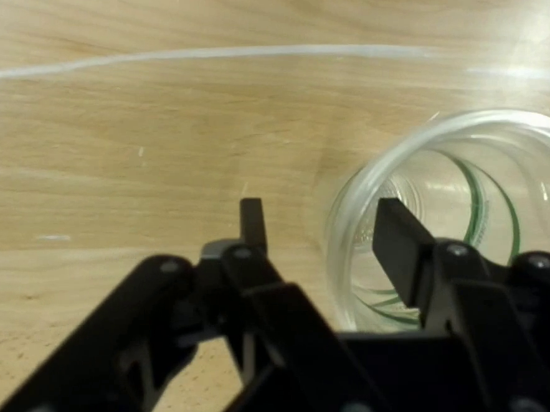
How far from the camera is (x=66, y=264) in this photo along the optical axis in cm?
23.4

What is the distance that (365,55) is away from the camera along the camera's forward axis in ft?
0.80

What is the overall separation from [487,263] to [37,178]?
205mm

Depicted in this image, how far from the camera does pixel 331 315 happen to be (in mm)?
263

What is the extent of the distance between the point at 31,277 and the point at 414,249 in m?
0.19

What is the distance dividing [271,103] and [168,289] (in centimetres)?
15.5

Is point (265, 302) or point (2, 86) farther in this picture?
point (2, 86)

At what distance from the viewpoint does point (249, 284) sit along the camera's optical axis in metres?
0.11

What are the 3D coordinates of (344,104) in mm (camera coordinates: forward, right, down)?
(247, 37, -54)

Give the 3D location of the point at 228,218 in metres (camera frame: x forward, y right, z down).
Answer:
(0.245, -0.025, 0.007)

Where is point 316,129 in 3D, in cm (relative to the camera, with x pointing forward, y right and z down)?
(24.6, 2.2, -4.1)

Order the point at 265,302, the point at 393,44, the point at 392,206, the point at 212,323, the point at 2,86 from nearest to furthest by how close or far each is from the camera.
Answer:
the point at 265,302 < the point at 212,323 < the point at 392,206 < the point at 2,86 < the point at 393,44

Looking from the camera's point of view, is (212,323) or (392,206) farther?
(392,206)

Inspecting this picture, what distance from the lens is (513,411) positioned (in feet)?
0.23

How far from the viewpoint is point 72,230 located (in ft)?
0.76

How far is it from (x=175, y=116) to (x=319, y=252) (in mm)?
108

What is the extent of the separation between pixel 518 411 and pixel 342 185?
189 mm

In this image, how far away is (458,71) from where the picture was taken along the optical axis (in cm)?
25.5

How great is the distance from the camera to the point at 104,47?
22.2 centimetres

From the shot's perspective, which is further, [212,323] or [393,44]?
[393,44]

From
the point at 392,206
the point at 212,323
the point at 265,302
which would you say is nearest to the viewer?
the point at 265,302

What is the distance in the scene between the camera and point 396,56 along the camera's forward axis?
0.25m

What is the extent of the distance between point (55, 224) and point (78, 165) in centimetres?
3.3
